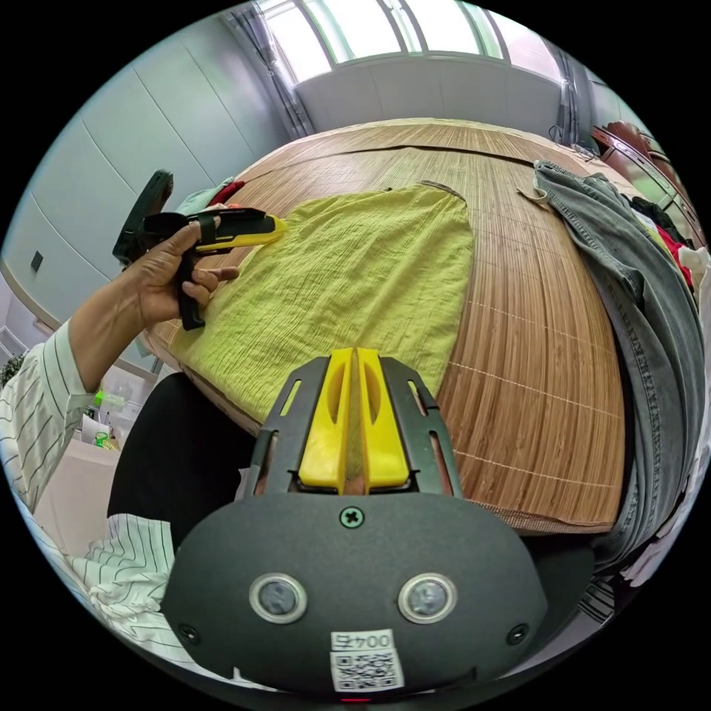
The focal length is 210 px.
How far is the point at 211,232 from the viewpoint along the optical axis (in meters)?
0.173

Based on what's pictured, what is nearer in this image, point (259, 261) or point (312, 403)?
point (312, 403)

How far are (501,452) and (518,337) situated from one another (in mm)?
106

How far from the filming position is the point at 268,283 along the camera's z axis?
22.5 centimetres

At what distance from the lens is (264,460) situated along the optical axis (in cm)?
6.3

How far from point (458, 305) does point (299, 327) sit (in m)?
0.145

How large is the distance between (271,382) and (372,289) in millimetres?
127

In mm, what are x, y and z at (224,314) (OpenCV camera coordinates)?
(-166, -58, 222)

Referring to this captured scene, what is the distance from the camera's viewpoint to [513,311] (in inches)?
6.73

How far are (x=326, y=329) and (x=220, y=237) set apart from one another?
0.178 metres

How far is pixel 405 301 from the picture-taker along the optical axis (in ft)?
0.604

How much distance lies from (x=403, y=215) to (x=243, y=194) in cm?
78.9

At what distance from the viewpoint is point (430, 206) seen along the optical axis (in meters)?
0.219

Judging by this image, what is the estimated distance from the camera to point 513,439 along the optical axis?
13.1cm

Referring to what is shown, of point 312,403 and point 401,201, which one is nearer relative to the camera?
point 312,403

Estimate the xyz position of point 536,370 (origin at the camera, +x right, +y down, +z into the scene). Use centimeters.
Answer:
(16.1, 0.8, 14.5)

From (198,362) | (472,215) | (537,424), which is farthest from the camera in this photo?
(472,215)

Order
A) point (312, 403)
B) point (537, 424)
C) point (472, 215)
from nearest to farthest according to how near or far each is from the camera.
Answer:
point (312, 403), point (537, 424), point (472, 215)

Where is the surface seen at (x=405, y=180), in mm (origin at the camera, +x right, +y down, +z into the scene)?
(97, -368, 319)

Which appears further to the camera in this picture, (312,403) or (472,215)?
(472,215)

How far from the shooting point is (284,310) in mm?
195

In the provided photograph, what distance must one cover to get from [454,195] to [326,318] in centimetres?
24.8

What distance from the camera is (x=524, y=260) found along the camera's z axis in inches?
7.47
